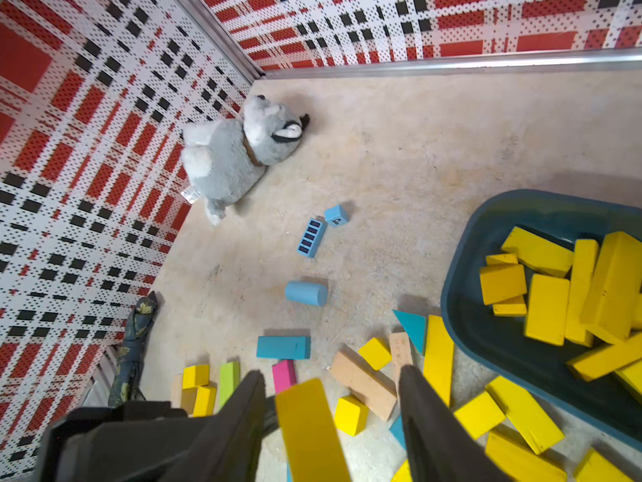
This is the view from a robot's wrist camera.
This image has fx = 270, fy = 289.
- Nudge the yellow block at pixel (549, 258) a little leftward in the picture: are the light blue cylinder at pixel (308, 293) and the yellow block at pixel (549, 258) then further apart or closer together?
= closer together
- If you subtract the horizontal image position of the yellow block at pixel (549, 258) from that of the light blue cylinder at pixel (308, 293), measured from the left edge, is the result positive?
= no
